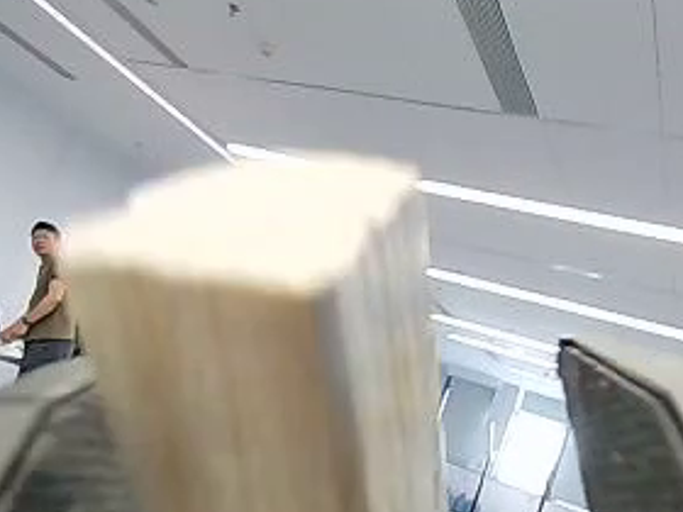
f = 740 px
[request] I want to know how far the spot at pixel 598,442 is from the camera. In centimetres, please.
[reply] 8.1
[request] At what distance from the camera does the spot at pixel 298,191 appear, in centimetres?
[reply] 7.8
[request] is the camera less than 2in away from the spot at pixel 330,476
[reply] No
